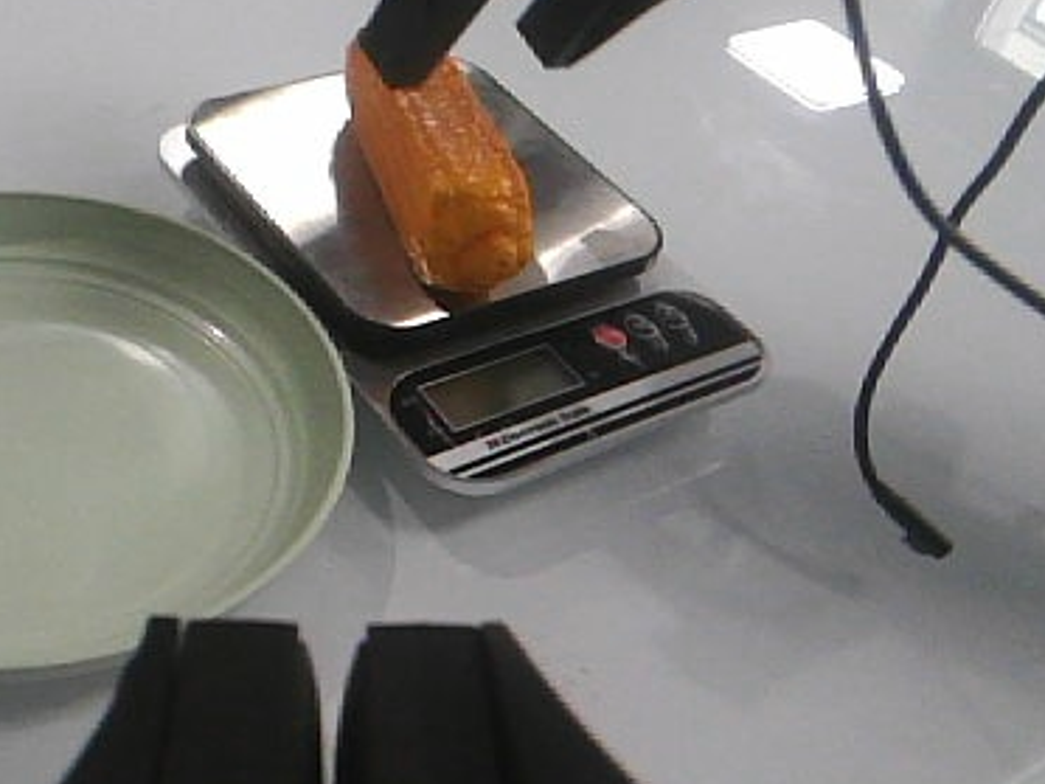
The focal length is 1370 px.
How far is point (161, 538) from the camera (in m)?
0.399
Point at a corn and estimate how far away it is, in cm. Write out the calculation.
Location: (439, 158)
Edge pixels: (379, 184), (500, 132)
Size in the image = √((500 - 379)² + (184 - 132)²) = 132 px
Actual size ≈ 4.3 cm
Distance = focal length × actual size / size in the image = 1370 × 4.3 / 132 = 44.6 cm
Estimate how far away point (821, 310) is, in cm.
54.3
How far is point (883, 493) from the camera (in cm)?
46.6
